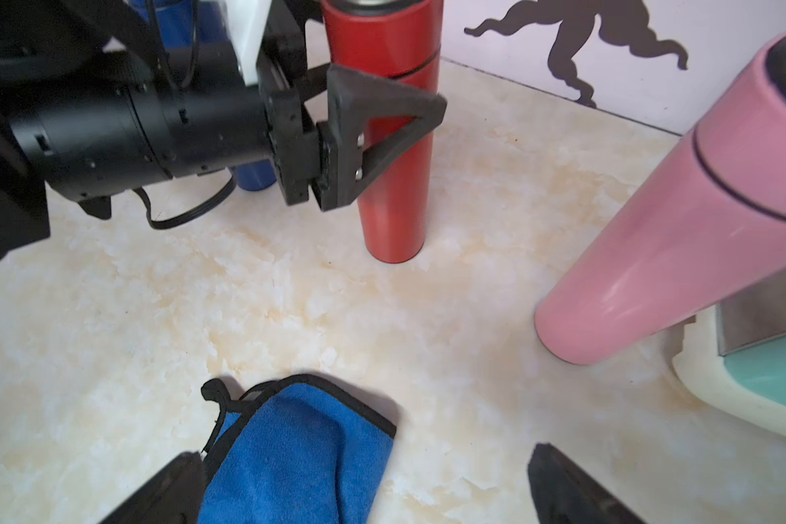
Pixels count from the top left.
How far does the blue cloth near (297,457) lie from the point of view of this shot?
Approx. 0.269 m

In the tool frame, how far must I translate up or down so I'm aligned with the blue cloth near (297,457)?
0.150 m down

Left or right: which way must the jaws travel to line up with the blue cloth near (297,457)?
Left

